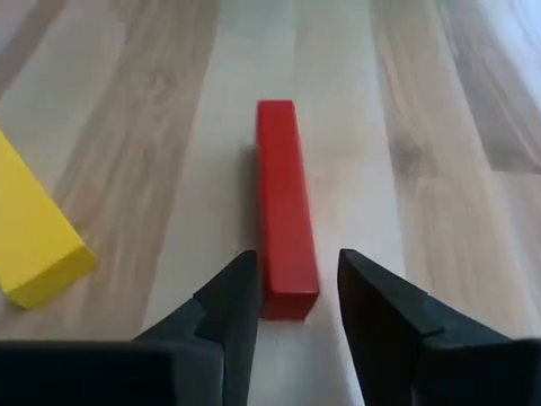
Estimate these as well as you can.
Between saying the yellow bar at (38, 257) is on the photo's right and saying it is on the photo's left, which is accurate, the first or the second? the second
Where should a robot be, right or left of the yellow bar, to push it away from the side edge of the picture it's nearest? left
